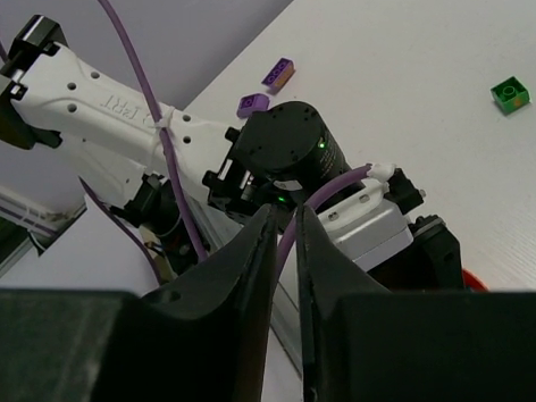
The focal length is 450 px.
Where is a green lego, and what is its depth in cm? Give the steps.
Position in the image: (509, 93)
Endpoints: (496, 103), (524, 87)
Size in pixels = √((524 - 496)² + (103 - 87)²) = 32 px
Physical size ≈ 3.9 cm
Distance = focal length · physical size / size in pixels = 450 · 3.9 / 32 = 54.8 cm
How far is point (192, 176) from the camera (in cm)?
37.2
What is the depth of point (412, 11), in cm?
74.1
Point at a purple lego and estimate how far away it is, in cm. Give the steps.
Position in the image: (282, 70)
Endpoints: (268, 89), (291, 60)
Size in pixels = √((291 - 268)² + (89 - 60)²) = 37 px
Physical size ≈ 6.7 cm
Distance = focal length · physical size / size in pixels = 450 · 6.7 / 37 = 81.5 cm
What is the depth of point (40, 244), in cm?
93.5
